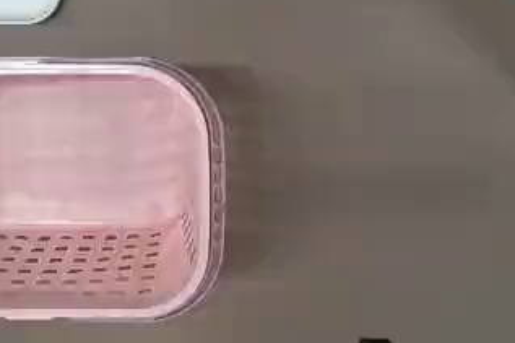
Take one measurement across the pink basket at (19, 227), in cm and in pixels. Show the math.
Actual size ~ 19.8 cm
Endpoints: (19, 60), (19, 319)
Size in pixels = 319 - 60 = 259 px
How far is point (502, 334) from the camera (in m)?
0.668
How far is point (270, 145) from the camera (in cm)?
63.2
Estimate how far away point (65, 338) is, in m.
0.663
